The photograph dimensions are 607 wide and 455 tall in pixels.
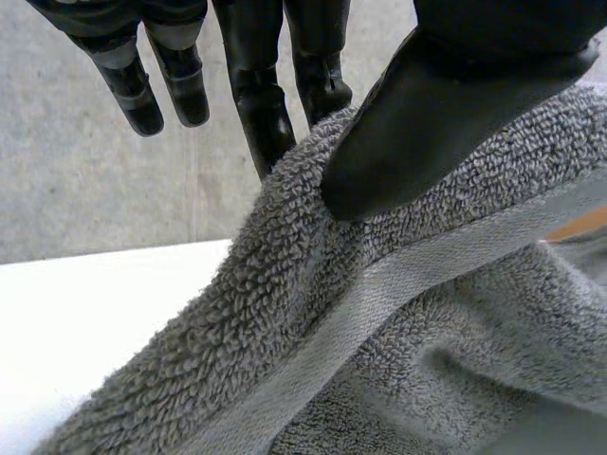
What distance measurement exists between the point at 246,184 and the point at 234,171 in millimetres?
35

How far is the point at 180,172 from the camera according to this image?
25.17 inches

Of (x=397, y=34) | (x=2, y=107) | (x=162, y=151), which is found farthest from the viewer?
(x=397, y=34)

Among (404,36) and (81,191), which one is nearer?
(81,191)

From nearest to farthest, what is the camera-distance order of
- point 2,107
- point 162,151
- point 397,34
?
1. point 2,107
2. point 162,151
3. point 397,34

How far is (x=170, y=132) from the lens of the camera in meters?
0.62

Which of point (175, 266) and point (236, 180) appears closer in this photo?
point (175, 266)

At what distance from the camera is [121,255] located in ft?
1.90

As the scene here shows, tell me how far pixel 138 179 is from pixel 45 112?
0.498 ft

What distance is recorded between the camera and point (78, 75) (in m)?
0.53

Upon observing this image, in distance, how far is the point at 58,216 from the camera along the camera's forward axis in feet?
1.78

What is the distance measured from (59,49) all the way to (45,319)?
376mm

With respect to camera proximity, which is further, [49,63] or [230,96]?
[230,96]

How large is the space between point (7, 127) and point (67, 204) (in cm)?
12.2

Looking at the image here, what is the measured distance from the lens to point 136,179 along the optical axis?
1.962ft

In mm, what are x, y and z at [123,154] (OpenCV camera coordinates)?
(-283, -119, 581)

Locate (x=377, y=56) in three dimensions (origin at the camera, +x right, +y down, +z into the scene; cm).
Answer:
(16.9, -40.6, 86.1)

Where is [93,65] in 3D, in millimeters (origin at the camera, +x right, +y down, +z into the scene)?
(-306, -240, 535)

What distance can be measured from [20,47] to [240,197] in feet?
1.26

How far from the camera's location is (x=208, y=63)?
2.082 ft

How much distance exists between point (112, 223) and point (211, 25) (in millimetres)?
369

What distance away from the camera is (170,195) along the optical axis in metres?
0.64

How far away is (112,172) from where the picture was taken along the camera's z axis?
575 mm
